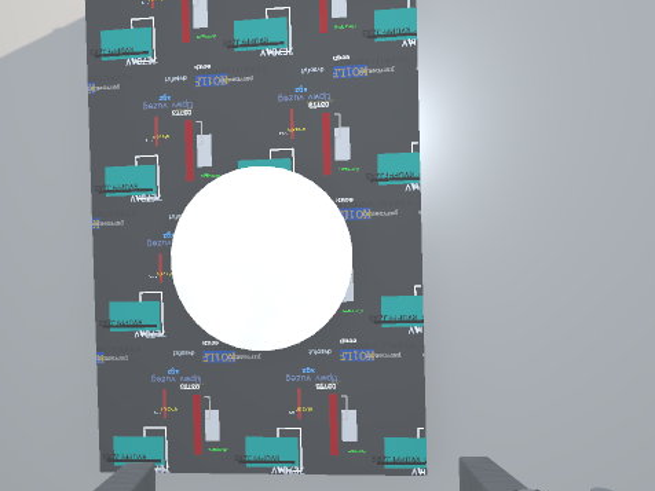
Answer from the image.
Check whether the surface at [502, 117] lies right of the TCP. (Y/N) Y
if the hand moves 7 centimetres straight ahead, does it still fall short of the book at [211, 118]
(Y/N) Y
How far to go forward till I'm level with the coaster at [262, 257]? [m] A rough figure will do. About 0.12 metres along the axis.
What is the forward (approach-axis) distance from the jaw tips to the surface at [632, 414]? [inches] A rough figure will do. 5 inches forward.
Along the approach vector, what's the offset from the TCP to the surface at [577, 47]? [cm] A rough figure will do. Around 12 centimetres to go.
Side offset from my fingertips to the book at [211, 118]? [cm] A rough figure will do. Estimate: 5 centimetres left.
